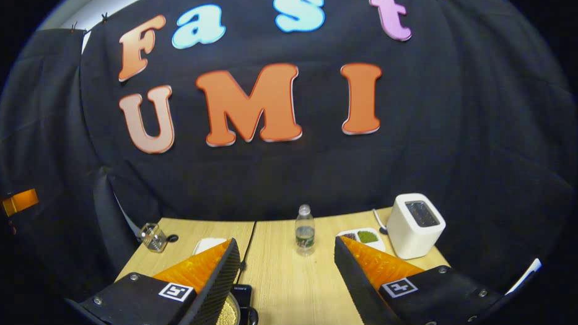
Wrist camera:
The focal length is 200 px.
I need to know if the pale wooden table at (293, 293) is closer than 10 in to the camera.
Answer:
nope
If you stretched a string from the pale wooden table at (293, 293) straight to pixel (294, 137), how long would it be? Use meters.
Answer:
0.508 m
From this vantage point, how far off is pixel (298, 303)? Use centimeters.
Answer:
36.8 cm
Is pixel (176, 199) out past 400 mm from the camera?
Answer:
yep
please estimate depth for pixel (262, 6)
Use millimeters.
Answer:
411 mm
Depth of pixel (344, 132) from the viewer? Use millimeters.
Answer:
603 mm
